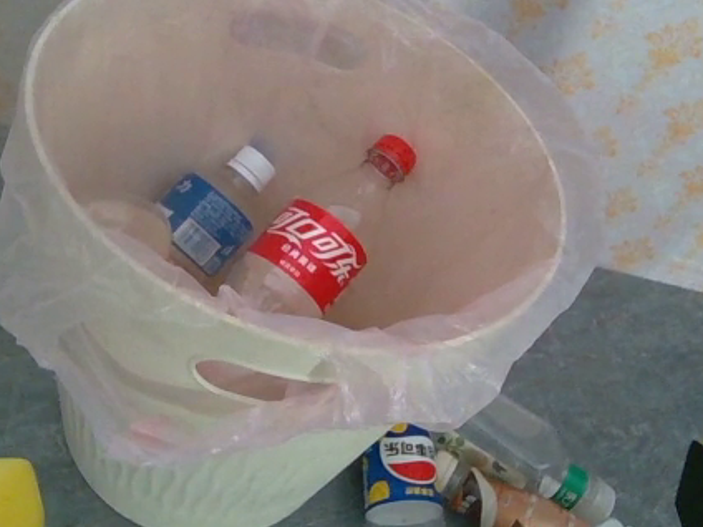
need to line the fingers up with the white cap located at [251, 164], which way, left or right? Answer: left
need to line the fingers up with the red-capped bottle located at [307, 257], which way, left or right? Answer: left
how far forward must the claw go to be level with the white cap located at [251, 164]
Give it in centimeters. Answer: ~36 cm
If the end effector travels 20 cm straight along where it's pointed, does it stop short of the red-capped bottle located at [307, 257]? Answer: yes
